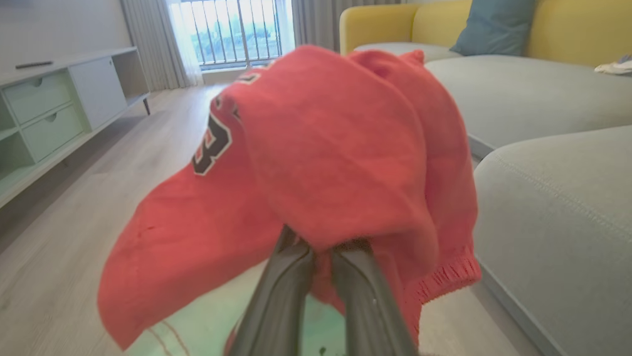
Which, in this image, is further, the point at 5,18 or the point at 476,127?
the point at 5,18

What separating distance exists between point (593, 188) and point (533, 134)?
0.63 meters

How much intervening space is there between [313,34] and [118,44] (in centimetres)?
193.5

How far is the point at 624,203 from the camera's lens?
15.12 inches

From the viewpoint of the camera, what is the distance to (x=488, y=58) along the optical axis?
1527mm

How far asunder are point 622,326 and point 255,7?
3860 mm

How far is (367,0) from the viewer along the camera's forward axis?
3.49 metres

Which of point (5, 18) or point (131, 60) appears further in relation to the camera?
point (131, 60)

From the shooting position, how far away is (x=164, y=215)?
11.8 cm

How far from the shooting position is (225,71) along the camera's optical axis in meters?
3.50

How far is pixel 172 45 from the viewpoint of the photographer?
3.20 metres

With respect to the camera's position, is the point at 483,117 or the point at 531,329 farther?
the point at 483,117

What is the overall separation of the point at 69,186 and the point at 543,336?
178.6 centimetres

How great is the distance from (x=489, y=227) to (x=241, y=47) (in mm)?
3583

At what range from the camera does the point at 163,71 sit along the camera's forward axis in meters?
3.28

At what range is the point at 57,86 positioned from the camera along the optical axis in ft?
4.39

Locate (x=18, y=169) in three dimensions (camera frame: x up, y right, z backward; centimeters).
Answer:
(3.2, -109.6, -114.6)

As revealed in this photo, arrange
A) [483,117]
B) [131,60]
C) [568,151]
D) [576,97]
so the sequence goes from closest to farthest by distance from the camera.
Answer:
[568,151] < [576,97] < [483,117] < [131,60]

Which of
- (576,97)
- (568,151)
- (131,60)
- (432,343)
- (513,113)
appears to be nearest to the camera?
(568,151)

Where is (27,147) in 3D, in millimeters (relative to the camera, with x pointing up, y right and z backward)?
(112, -1048, -1131)

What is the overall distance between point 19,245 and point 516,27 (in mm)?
2352

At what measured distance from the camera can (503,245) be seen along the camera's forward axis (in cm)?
55.9

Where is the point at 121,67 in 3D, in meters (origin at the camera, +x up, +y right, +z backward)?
(0.729, -1.280, -2.048)
